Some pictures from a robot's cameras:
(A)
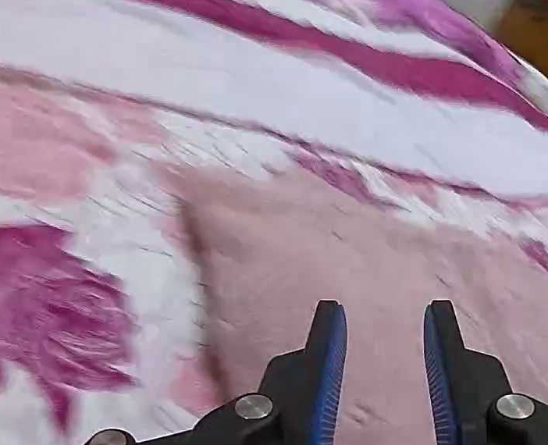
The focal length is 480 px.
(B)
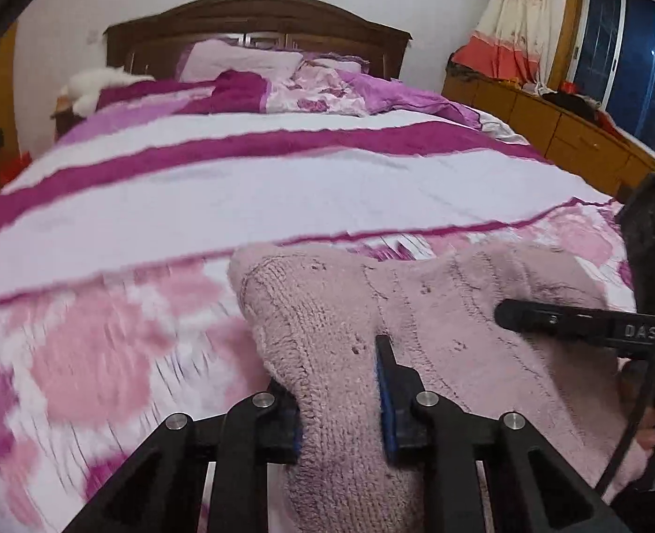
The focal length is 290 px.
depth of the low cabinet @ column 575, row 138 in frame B about 106.6 centimetres
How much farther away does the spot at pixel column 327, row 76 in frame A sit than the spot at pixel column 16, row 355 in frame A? about 37.2 centimetres
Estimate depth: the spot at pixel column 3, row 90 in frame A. about 27.5 centimetres
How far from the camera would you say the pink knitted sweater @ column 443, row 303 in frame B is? about 16.8 centimetres
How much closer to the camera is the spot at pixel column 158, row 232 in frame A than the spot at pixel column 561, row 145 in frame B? 91.5 centimetres
